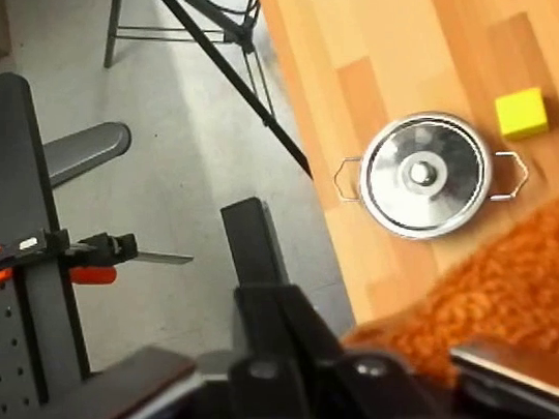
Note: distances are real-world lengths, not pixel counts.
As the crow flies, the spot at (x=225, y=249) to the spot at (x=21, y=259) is 77.0 centimeters.
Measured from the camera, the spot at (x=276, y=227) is 133.7 centimeters away.
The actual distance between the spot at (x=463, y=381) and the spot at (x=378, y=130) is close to 53.2 centimeters.
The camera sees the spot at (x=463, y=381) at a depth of 13.1 centimeters.
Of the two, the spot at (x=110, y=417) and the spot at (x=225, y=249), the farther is the spot at (x=225, y=249).
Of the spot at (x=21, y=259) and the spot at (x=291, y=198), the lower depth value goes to the spot at (x=21, y=259).
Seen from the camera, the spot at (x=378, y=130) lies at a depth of 65.3 centimeters.
